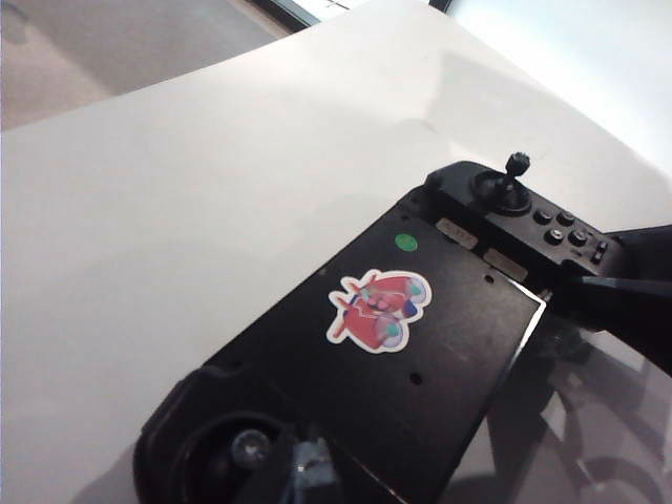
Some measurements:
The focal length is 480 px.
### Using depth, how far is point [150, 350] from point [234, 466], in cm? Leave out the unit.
6.9

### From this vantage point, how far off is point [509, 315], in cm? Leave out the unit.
19.6

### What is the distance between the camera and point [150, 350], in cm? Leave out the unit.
17.2

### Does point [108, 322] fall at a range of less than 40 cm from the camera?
Yes.

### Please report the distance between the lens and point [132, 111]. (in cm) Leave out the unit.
23.9

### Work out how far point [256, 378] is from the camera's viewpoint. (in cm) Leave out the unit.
14.4

